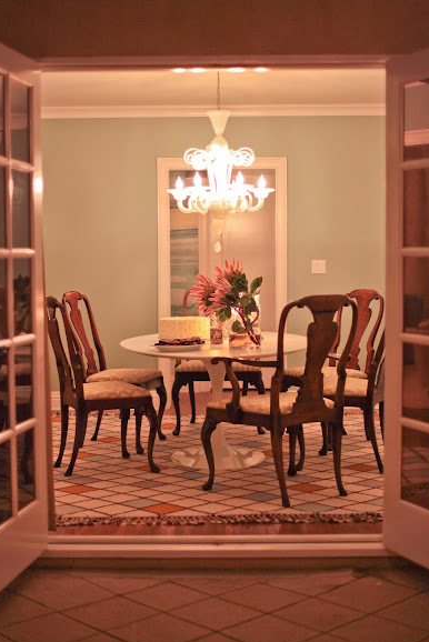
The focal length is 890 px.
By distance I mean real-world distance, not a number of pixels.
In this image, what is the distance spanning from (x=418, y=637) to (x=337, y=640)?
257 millimetres

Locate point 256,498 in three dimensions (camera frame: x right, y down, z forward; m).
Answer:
(0.21, 0.90, 4.48)

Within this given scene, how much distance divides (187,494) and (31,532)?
1.29m

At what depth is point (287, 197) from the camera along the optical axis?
7.55 metres

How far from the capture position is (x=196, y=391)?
799cm

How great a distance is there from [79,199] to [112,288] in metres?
0.79

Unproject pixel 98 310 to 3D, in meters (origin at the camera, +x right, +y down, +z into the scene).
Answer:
(-0.98, -0.09, 7.50)

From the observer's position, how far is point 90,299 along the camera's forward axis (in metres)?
7.52

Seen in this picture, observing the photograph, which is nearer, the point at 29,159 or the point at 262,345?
the point at 29,159

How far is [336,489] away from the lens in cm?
466

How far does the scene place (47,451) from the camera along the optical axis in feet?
12.3

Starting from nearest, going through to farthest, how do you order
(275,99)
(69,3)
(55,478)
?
(69,3), (55,478), (275,99)

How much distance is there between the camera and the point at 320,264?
7.55 m

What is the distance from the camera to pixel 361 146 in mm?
7475

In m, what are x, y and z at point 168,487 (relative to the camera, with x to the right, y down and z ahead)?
(-0.25, 0.88, 4.72)

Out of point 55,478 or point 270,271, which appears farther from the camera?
point 270,271

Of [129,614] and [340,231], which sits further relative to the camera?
[340,231]

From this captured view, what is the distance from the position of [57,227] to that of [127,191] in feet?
2.16

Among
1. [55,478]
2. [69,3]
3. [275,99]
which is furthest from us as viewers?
[275,99]

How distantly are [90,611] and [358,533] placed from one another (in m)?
1.30

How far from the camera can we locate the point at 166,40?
3.33m

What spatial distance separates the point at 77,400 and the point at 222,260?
3102 millimetres

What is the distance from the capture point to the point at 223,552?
3.48 metres
